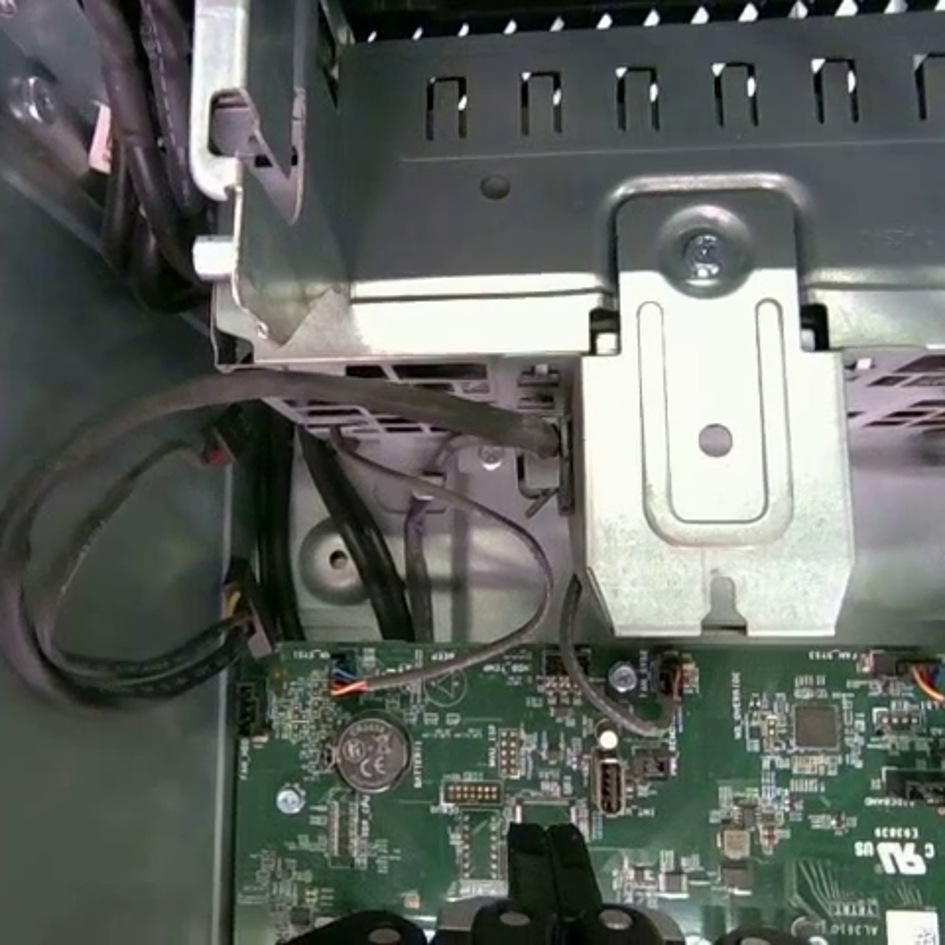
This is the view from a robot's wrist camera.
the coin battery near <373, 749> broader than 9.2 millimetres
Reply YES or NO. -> YES
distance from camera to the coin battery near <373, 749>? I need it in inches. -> 8.4 inches
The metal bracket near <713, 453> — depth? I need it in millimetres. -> 140 millimetres
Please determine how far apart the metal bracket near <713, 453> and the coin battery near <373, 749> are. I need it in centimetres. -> 12.7 centimetres
